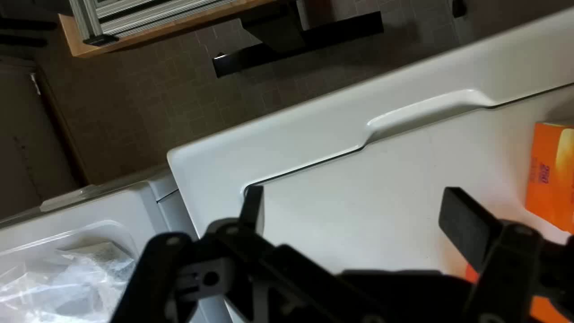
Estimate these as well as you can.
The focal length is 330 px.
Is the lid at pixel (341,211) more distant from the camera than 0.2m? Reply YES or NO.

YES

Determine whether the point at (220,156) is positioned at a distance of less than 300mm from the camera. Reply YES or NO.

NO

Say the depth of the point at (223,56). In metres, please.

1.179m

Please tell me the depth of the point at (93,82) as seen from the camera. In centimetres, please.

141.1cm

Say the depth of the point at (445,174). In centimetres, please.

41.3cm

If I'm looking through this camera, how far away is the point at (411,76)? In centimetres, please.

39.4cm

